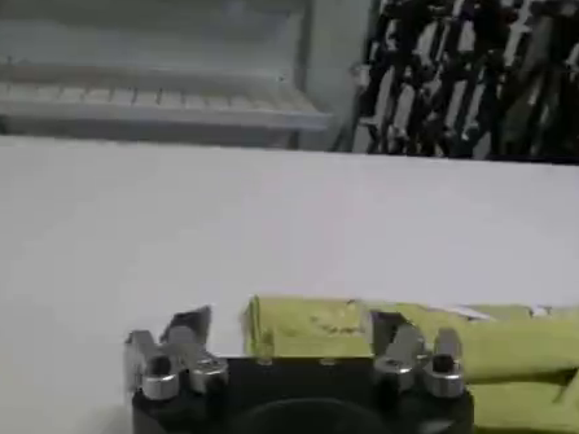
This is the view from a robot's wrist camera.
<question>Which one is less deep in the scene, the spot at pixel (135, 170) or the spot at pixel (562, 64)?
(A) the spot at pixel (562, 64)
(B) the spot at pixel (135, 170)</question>
<answer>B</answer>
<question>Checking: how far is the spot at pixel (285, 74) from the spot at pixel (562, 64)?
(A) 5.9 ft
(B) 2.8 ft</question>
<answer>B</answer>
<question>how far the spot at pixel (157, 87) from the spot at pixel (198, 296)
(A) 3.1 ft
(B) 1.3 ft
(C) 2.0 ft</question>
<answer>A</answer>
<question>For this photo, is the spot at pixel (268, 80) or the spot at pixel (157, 87) closer to the camera?
(A) the spot at pixel (268, 80)
(B) the spot at pixel (157, 87)</question>
<answer>B</answer>
<question>Find the depth of the spot at pixel (158, 20).
(A) 4.0 ft
(B) 1.9 ft
(C) 0.9 ft</question>
<answer>A</answer>
<question>Would you say the spot at pixel (285, 74) sits under 10 ft away from the camera?
(A) No
(B) Yes</question>
<answer>B</answer>
<question>how far away is the spot at pixel (135, 170) from the spot at pixel (268, 80)
(A) 3.1 ft
(B) 5.5 ft</question>
<answer>A</answer>
